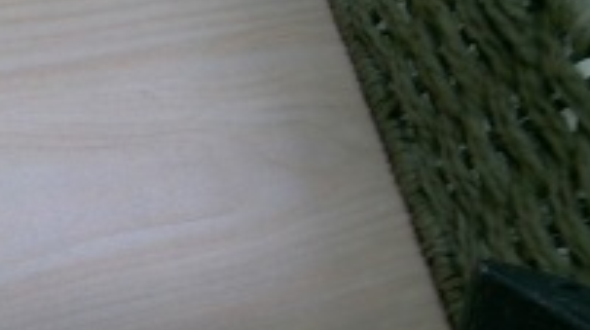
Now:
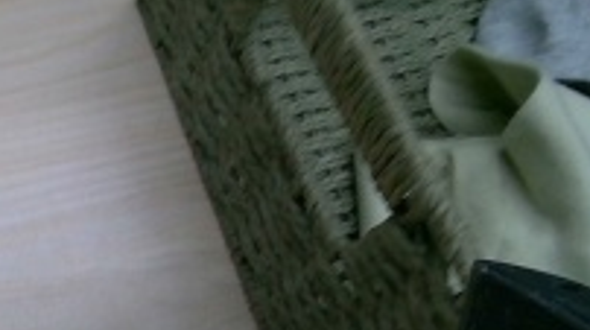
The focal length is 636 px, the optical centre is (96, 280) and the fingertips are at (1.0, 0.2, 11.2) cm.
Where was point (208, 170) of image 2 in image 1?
[348, 0]
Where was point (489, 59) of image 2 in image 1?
out of view
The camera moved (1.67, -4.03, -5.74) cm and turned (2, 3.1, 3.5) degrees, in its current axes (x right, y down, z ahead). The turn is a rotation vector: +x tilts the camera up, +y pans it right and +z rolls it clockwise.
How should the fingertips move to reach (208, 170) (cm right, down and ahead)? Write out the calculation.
Same point in image 1: (348, 0)
Lens distortion: small
Corrected for the turn = (348, 0) rotated by (-2, -3.1, -3.5) degrees = (289, 18)
Disparity in y = 18 - 170 = -152 px
Pixels from centre = 18 - 280 = -262 px
Depth = (focal length * move down - pixels from centre * move ahead) / disparity = (636 * (-4.03) - (-262) * (-5.74)) / (-152) = (-2563.08 - 1503.88) / (-152) = -4066.96 / (-152) = 26.8 cm
Right of the camera = (x - centre x) * depth / focal length = (208 - 96) * 26.8 / 636 = 4.7 cm
Down from the camera = (y - centre y) * depth / focal length = (170 - 280) * 26.8 / 636 = -4.6 cm
Offset = (right, down, depth) - fingertips = (4.7, -4.6, 26.8) - (1.0, 0.2, 11.2) = (3.7, -4.8, 15.6) cm
If I closed now, would that point be between the fingertips? no
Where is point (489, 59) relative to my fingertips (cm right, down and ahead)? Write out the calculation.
Same point in image 1: out of view, so can't triangulate
Depth: about 24.9 cm
Right of the camera: about 15.5 cm
Down from the camera: about -8.8 cm
Offset = (right, down, depth) - fingertips = (15.5, -8.8, 24.9) - (1.0, 0.2, 11.2) = (14.5, -9.0, 13.7) cm
If I closed now, would that point be between the fingertips? no
